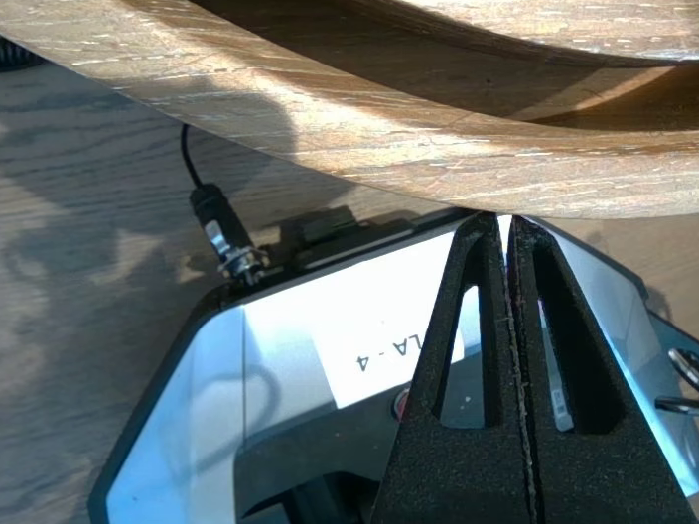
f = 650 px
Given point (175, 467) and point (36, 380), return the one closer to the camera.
point (175, 467)
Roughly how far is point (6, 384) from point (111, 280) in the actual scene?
13.7 cm
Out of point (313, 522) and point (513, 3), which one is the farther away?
point (313, 522)
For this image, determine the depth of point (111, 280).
68.4 cm
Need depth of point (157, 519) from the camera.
47.2 cm
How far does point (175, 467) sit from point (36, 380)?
28.6 cm
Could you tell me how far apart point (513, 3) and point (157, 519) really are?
45.4 cm
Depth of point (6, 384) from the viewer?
68.0 cm
